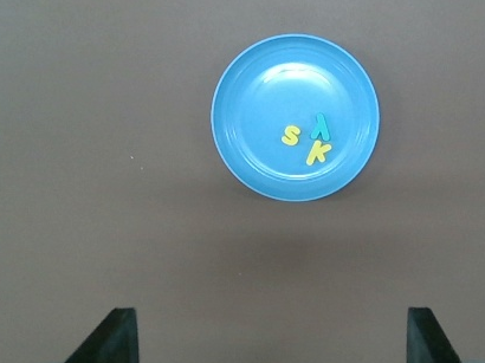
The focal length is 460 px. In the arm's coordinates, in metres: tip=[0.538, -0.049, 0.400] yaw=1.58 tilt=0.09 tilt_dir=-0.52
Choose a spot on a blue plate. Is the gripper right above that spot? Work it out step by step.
Blue plate: pixel (295, 97)
Where the gripper would land: (309, 141)
Offset right in the picture: about -0.016 m
Offset up in the picture: about 0.053 m
Picture right, in the arm's axes = (cos(yaw), sin(yaw)) = (cos(1.58), sin(1.58)) = (-0.009, 1.000)
Picture up, in the arm's axes = (-sin(yaw), cos(yaw)) = (-1.000, -0.009)
Move = offset right * picture right + offset up * picture up = -0.016 * (-0.009, 1.000) + 0.053 * (-1.000, -0.009) = (-0.053, -0.016) m
Goal = tip + move = (0.538, -0.049) + (-0.053, -0.016) = (0.485, -0.065) m
Length of the move = sqrt((-0.053)^2 + (-0.016)^2) = 0.055 m
Lined up (within 0.02 m)? 0.055 >= 0.02, so no
